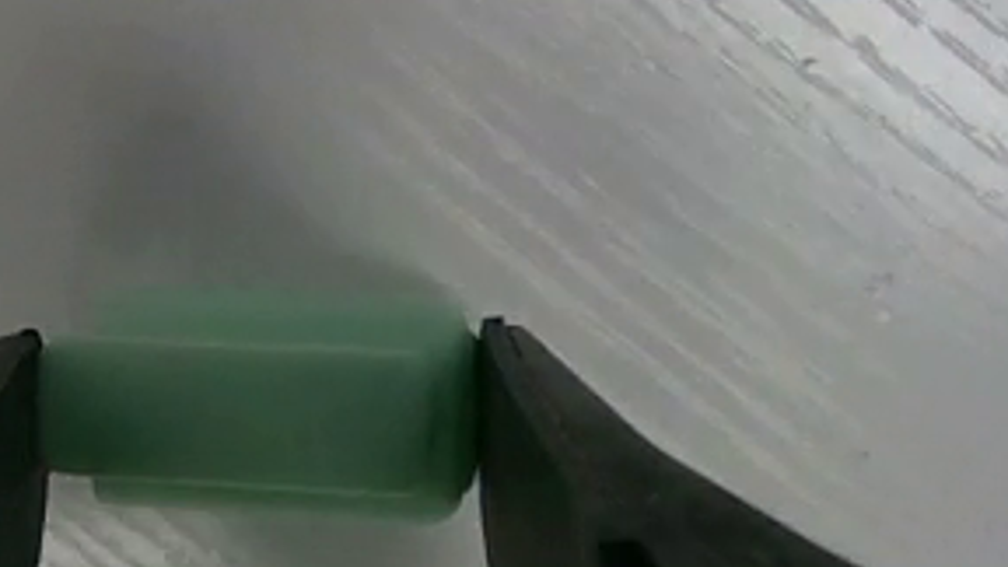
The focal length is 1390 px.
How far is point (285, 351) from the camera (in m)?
0.13
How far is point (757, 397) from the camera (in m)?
0.16
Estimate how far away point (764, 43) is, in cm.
15.5
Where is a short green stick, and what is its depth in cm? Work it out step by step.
Position in the image: (264, 411)
Opposite edges: (254, 505), (266, 296)
Span in the image = √((266 − 254)² + (505 − 296)²) = 209 px
True span ≈ 2.0 cm
Distance = focal length × true span ÷ span in the image = 1390 × 2.0 ÷ 209 = 13.3 cm
